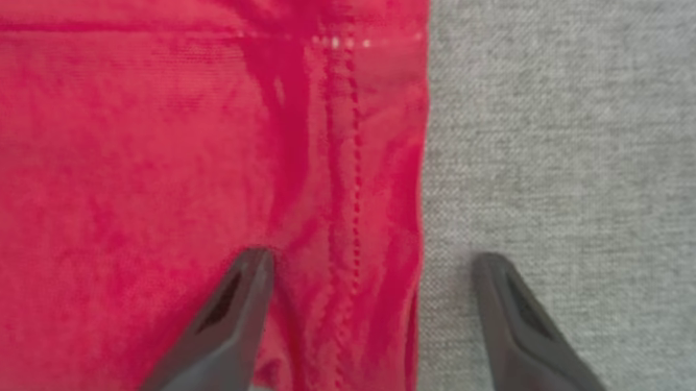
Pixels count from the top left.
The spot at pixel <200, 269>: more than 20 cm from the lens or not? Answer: no
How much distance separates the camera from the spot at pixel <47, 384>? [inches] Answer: about 3.8 in
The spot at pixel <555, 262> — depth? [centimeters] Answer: about 9.7 cm
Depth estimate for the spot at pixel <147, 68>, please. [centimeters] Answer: about 9.4 cm
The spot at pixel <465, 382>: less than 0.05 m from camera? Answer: no
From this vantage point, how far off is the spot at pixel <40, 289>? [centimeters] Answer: about 9.5 cm
